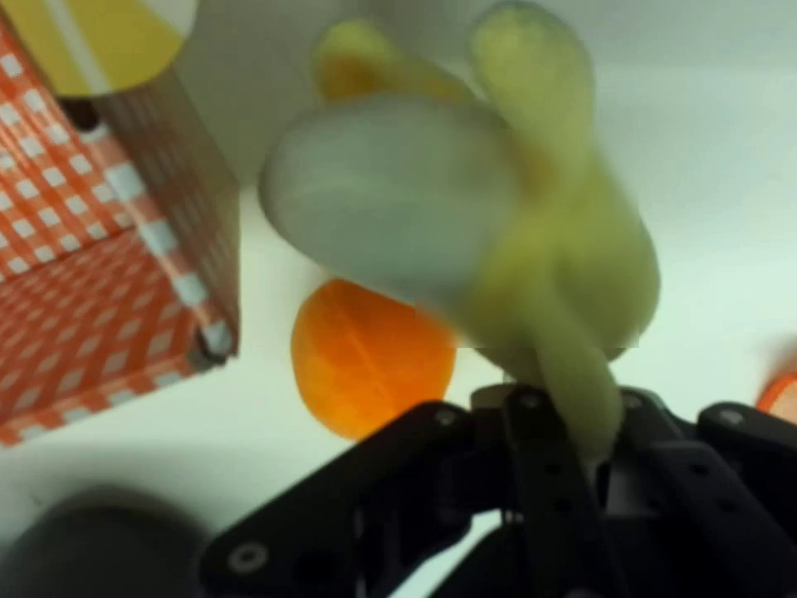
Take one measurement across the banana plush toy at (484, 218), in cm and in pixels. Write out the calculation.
True size ≈ 6.1 cm
Endpoints: (420, 307), (592, 69)
Size in the image = √((592 − 420)² + (307 − 69)²) = 294 px
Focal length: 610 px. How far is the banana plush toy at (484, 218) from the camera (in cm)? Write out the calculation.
Distance = focal length × true size ÷ size in the image = 610 × 6.1 ÷ 294 = 12.7 cm
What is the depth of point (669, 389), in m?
0.232
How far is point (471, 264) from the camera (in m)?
0.127
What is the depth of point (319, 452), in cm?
24.4
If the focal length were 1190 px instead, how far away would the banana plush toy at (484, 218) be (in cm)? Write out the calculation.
Distance = focal length × true size ÷ size in the image = 1190 × 6.1 ÷ 294 = 24.7 cm
